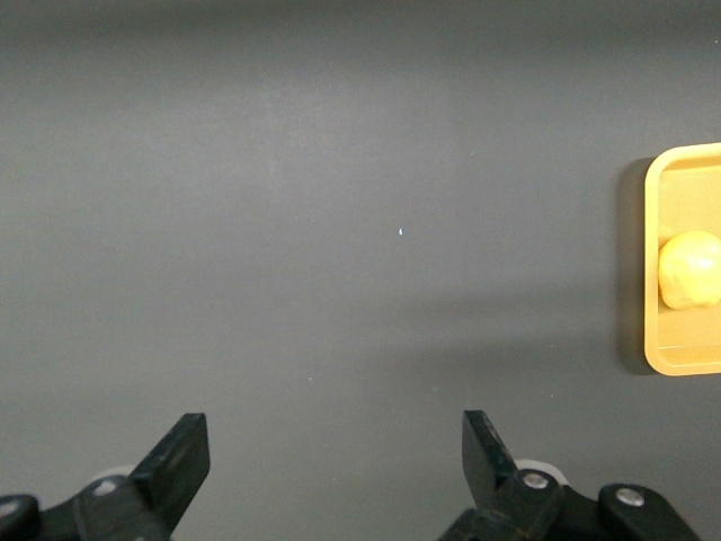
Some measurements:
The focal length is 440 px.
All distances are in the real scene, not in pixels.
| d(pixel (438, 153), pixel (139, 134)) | 36.0cm |
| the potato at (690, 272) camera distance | 47.3cm |
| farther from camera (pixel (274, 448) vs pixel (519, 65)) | pixel (274, 448) |
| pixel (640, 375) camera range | 54.2cm |
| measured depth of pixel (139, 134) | 52.2cm |
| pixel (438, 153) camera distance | 51.0cm |
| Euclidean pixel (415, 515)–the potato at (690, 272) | 45.1cm |
